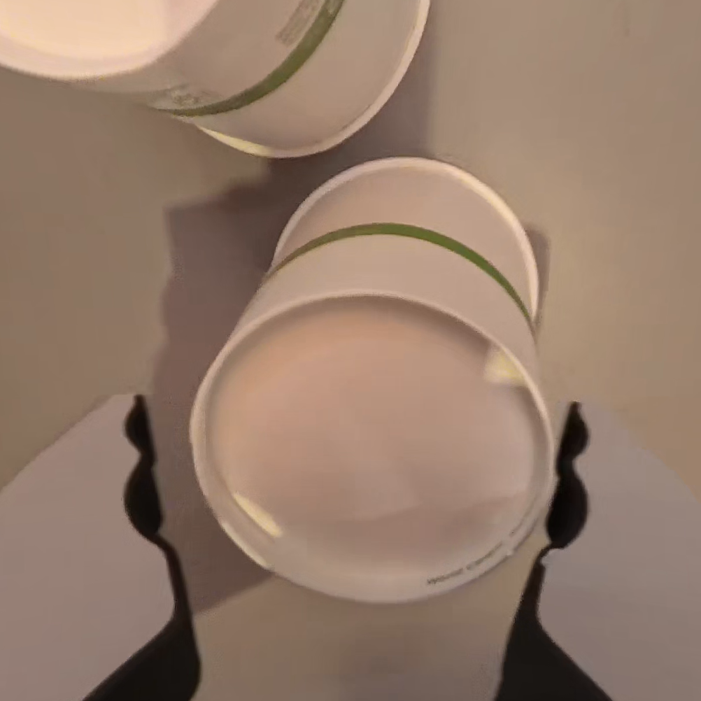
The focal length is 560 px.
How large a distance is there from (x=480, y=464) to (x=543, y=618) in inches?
1.15

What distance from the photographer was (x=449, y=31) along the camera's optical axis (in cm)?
17.2

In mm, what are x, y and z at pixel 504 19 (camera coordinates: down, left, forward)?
(-88, -42, 169)

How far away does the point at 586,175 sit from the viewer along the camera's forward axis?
178mm

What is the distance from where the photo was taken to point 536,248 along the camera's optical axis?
0.187 meters

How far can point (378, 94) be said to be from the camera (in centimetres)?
17.3

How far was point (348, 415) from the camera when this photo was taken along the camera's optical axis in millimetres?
93

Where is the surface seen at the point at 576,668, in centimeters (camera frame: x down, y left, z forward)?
(3.8, -2.7, 6.1)

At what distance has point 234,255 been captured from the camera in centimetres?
20.1

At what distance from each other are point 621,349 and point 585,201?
2.00 inches

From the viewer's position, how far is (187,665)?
70mm

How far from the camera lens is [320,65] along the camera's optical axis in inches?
4.75

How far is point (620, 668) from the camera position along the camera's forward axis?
0.200ft

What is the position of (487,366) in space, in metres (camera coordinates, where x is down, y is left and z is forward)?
(0.003, -0.021, 0.088)
